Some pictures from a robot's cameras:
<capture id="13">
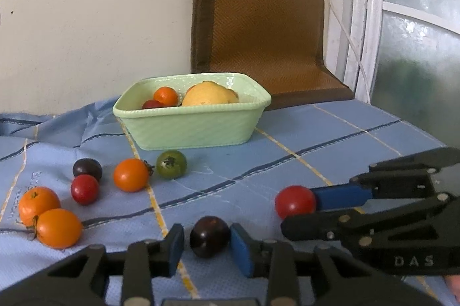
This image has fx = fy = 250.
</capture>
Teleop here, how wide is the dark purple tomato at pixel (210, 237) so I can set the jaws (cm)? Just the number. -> 3
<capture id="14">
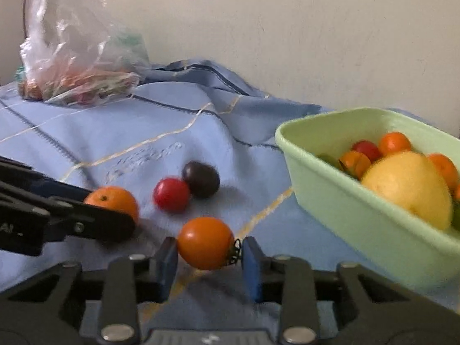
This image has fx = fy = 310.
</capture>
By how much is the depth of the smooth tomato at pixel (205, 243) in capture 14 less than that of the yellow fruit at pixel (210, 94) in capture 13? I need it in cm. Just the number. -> 11
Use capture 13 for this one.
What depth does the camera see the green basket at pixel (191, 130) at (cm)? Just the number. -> 25
